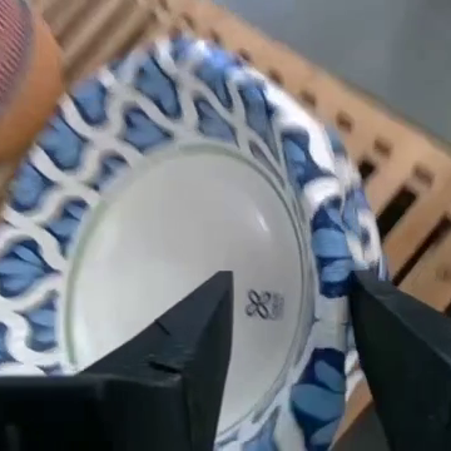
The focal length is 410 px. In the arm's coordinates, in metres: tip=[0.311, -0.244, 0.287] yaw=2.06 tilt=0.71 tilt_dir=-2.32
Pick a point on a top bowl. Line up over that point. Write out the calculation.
Top bowl: pixel (333, 238)
Where the gripper would land: (308, 297)
Offset right in the picture: about 0.008 m
Offset up in the picture: about 0.016 m
Picture right, in the arm's axes = (cos(yaw), sin(yaw)) = (cos(2.06), sin(2.06)) = (-0.470, 0.883)
Picture up, in the arm's axes = (-sin(yaw), cos(yaw)) = (-0.883, -0.470)
Move = offset right * picture right + offset up * picture up = 0.008 * (-0.470, 0.883) + 0.016 * (-0.883, -0.470) = (-0.018, 0.000) m
Goal = tip + move = (0.311, -0.244) + (-0.018, 0.000) = (0.293, -0.244) m
Distance to move = sqrt((-0.018)^2 + 0.000^2) = 0.018 m
Lined up before the move (within 0.02 m)? 0.018 < 0.02, so yes
